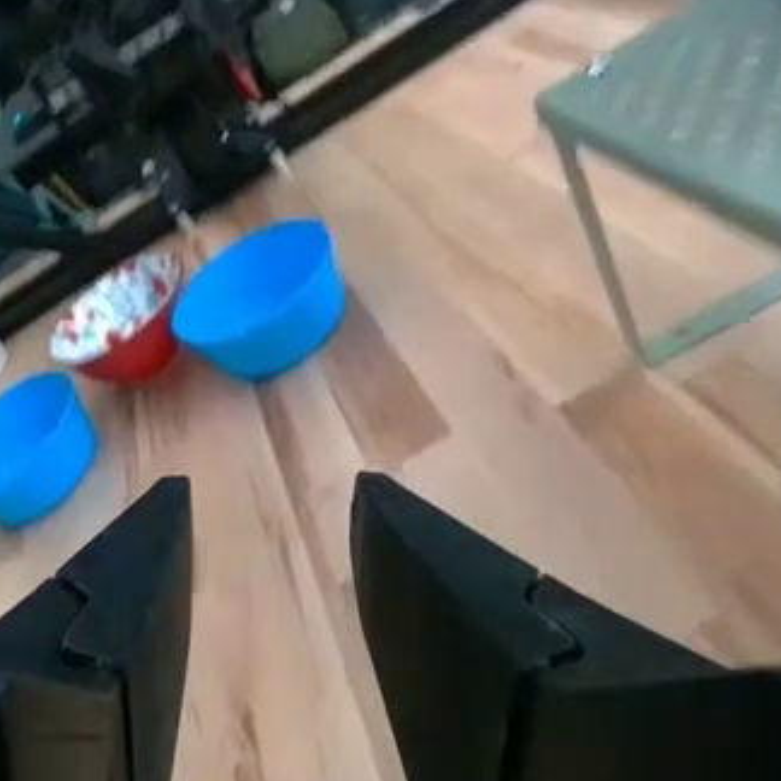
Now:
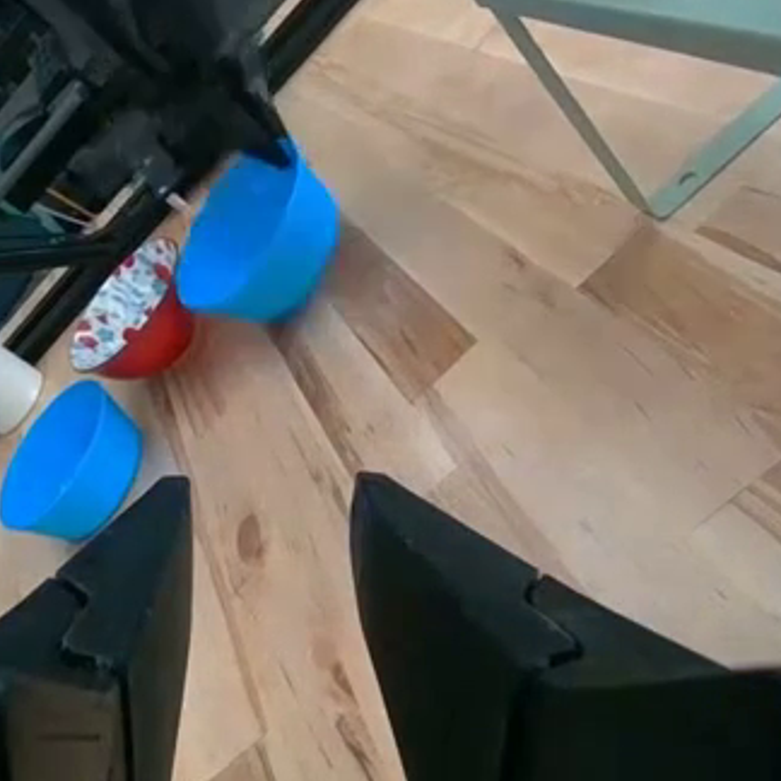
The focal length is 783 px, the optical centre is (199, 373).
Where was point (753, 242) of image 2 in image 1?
[729, 408]
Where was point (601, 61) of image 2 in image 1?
[628, 205]
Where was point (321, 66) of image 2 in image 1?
[355, 131]
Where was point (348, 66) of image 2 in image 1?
[381, 139]
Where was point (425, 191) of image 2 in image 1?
[431, 278]
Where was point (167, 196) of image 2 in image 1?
[177, 214]
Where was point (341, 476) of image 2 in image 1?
[290, 527]
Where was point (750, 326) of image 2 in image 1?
[712, 485]
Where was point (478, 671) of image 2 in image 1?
on the gripper
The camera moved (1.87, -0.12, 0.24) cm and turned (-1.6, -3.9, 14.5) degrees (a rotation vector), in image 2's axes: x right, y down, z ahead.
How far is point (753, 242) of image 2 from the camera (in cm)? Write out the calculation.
In image 1: (729, 408)
Lens distortion: small
Corrected for the turn = (729, 408) rotated by (1.6, 3.9, -14.5) degrees = (800, 240)
Disparity in x = 800 - 753 = 47 px
Pixels from centre = 800 - 199 = 601 px
Depth = (focal length * move right - pixels from centre * move ahead) / disparity = (783 * 1.87 - 601 * 0.24) / 47 = (1464.21 - 144.24) / 47 = 1319.97 / 47 = 28.1 cm
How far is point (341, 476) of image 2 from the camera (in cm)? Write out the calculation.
In image 1: (290, 527)
Lens distortion: small
Corrected for the turn = (290, 527) rotated by (1.6, 3.9, -14.5) degrees = (377, 472)
Disparity in x = 377 - 341 = 36 px
Pixels from centre = 377 - 199 = 178 px
Depth = (focal length * move right - pixels from centre * move ahead) / disparity = (783 * 1.87 - 178 * 0.24) / 36 = (1464.21 - 42.72) / 36 = 1421.49 / 36 = 39.5 cm
